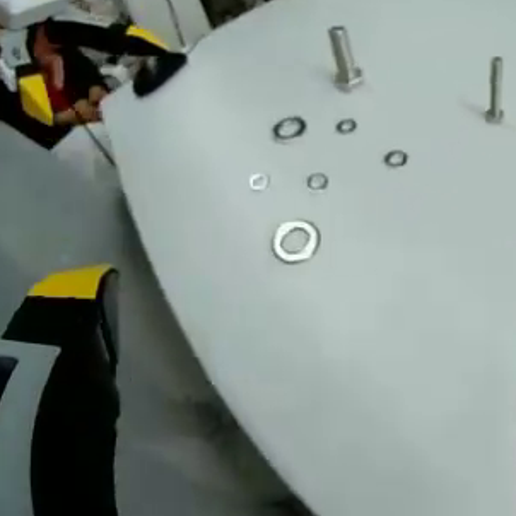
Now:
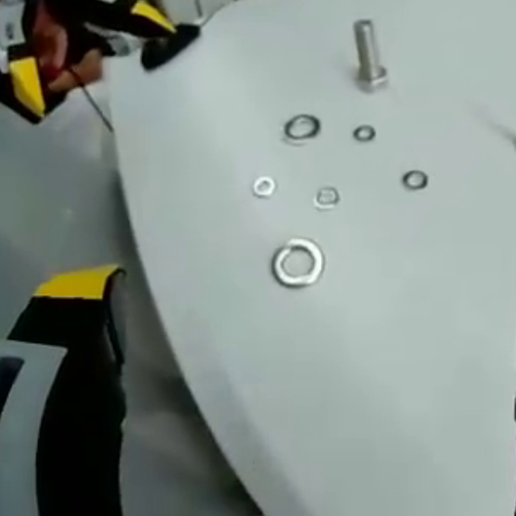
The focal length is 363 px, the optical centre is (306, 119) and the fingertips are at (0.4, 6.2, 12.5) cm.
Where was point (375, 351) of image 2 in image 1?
[373, 314]
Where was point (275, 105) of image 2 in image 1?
[263, 111]
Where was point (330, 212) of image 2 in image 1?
[321, 195]
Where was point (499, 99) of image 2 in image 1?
[469, 82]
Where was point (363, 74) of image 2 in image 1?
[341, 76]
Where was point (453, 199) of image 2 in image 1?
[433, 173]
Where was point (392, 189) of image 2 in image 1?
[375, 170]
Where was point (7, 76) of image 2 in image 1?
[16, 92]
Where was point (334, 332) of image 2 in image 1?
[333, 300]
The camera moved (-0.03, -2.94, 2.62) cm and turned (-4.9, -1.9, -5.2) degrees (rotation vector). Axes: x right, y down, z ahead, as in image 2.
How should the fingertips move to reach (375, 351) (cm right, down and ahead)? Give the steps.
Same point in image 1: (373, 314)
Lens distortion: too large to triangulate
Depth by eye: about 16.9 cm
Right of the camera: about 3.8 cm
Down from the camera: about 12.9 cm
Offset = (right, down, depth) - fingertips = (3.8, 12.9, 16.9) - (0.4, 6.2, 12.5) = (3.4, 6.7, 4.4) cm
Is that point where the fingertips would close? no
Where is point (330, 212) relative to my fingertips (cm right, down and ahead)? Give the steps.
Same point in image 1: (321, 195)
Lens distortion: small
Without the rotation = (321, 195) rotated by (4.9, 1.9, 5.2) degrees = (327, 165)
Shift in y = 165 - 212 = -47 px
Pixels from centre = 165 - 119 = 46 px
Depth = (focal length * move down - pixels from centre * move ahead) / shift = (363 * (-2.94) - 46 * 2.62) / (-47) = (-1067.22 - 120.52) / (-47) = -1187.74 / (-47) = 25.3 cm
Right of the camera: about 1.7 cm
Down from the camera: about 6.7 cm
Offset = (right, down, depth) - fingertips = (1.7, 6.7, 25.3) - (0.4, 6.2, 12.5) = (1.3, 0.5, 12.8) cm
Is that point where the fingertips would close? no
